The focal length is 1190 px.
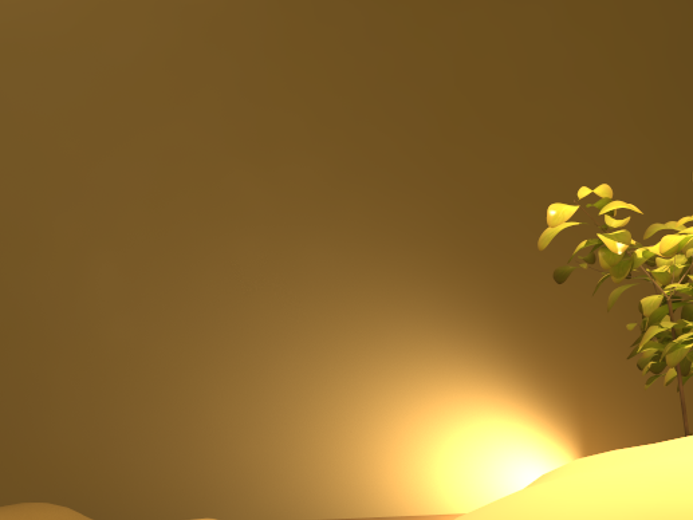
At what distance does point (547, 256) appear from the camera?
15.2 ft

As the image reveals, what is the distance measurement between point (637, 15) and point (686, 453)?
3.57m

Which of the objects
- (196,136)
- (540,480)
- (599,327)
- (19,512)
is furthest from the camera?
(196,136)

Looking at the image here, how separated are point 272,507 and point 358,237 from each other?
3.78ft

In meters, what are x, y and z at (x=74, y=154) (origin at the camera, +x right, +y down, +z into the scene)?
(-1.20, -0.46, 5.16)

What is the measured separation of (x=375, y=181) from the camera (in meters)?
4.81

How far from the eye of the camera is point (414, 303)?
4.75 meters

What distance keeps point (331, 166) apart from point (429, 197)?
1.39 ft

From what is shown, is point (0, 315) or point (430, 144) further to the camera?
point (0, 315)

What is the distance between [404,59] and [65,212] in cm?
163

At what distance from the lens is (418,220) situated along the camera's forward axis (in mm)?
4755

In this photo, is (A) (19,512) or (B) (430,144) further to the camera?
(B) (430,144)

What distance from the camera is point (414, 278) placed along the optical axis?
187 inches

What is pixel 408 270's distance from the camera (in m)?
4.76

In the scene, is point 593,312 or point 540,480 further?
point 593,312

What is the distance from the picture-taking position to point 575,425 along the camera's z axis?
458 cm

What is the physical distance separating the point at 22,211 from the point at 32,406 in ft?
2.86

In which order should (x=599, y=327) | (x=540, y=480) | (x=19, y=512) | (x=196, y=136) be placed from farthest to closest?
(x=196, y=136)
(x=599, y=327)
(x=19, y=512)
(x=540, y=480)

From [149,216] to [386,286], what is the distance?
1.08 m

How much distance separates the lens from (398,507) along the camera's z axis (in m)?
4.74

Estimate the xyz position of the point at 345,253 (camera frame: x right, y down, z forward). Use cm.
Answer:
(-1, -3, 483)

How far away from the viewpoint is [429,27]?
15.7 feet

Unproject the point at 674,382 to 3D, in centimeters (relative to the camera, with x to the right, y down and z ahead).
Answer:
(120, 45, 449)
